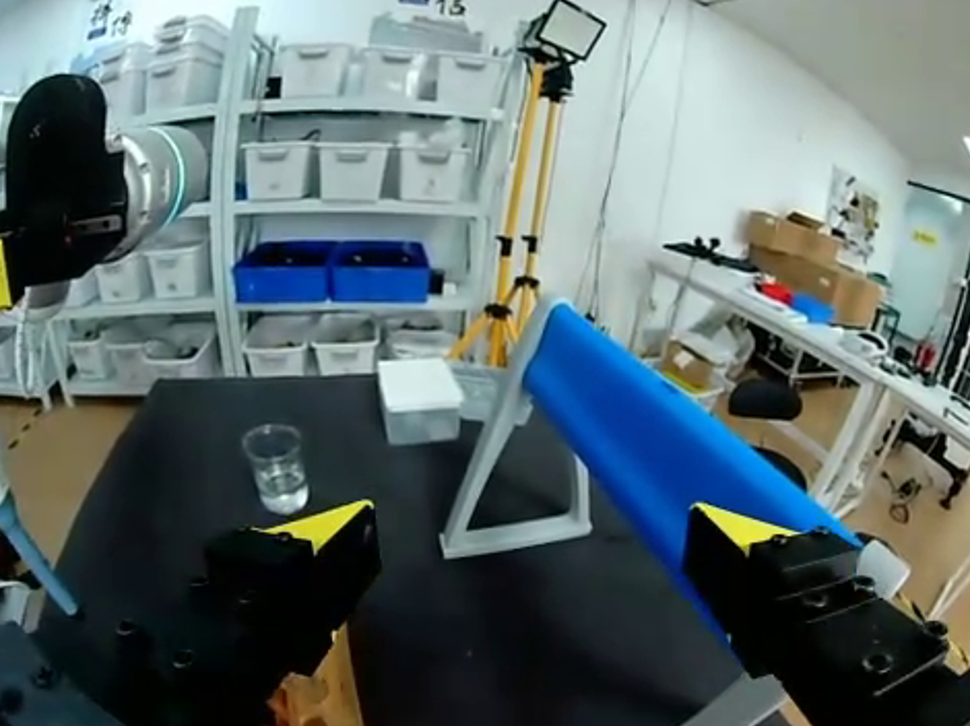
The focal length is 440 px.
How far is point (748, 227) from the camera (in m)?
2.940
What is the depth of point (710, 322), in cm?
308.3
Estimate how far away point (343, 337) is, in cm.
202.3
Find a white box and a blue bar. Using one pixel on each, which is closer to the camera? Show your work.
White box: at (422, 394), depth ≈ 56.9 cm
Blue bar: at (618, 419), depth ≈ 23.5 cm
Compare the depths: 23.5 < 56.9
Closer to the camera: blue bar
